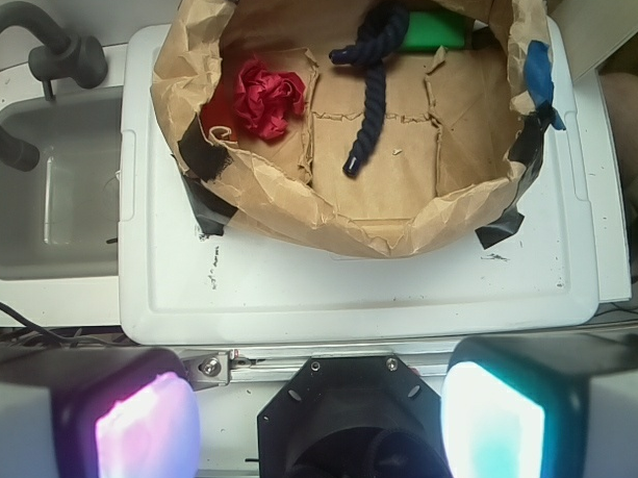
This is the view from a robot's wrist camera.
<question>Can you tell how far pixel (432, 17) is from the camera? Reply in plain English.</question>
<answer>About 0.296 m.</answer>
<question>Hey, which is nearer the camera, pixel (249, 146) or pixel (526, 9)? Reply in plain English.</question>
<answer>That's pixel (526, 9).</answer>
<question>how far away is the white worktop at (356, 295) from the camera in this shot
Reply in plain English.</question>
<answer>Looks like 0.288 m.</answer>
<question>For pixel (516, 155) and pixel (479, 327), whose distance to the camera is larger? Reply in plain English.</question>
<answer>I'd go with pixel (479, 327).</answer>
<question>How far away does pixel (225, 70) sit from the point where this was shot? Reply in plain English.</question>
<answer>0.303 m or so.</answer>
